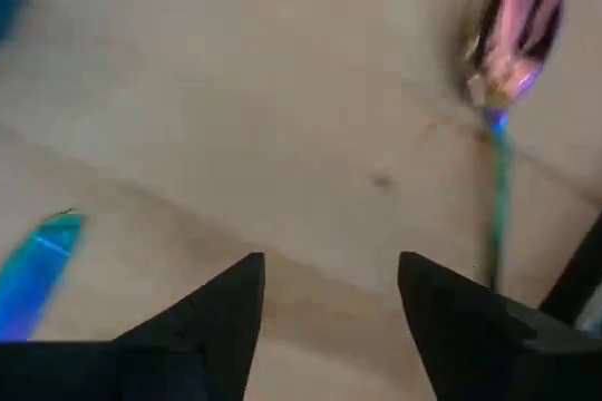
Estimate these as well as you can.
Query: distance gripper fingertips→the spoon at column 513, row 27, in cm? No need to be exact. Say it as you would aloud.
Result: twelve centimetres
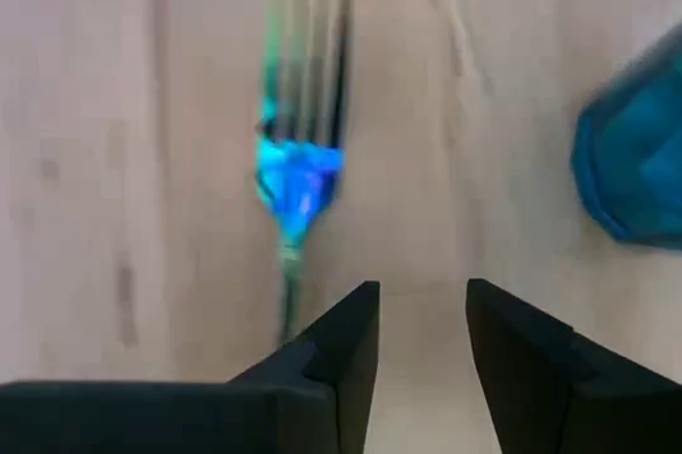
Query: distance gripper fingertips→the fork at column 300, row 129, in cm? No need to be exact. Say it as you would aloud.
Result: six centimetres
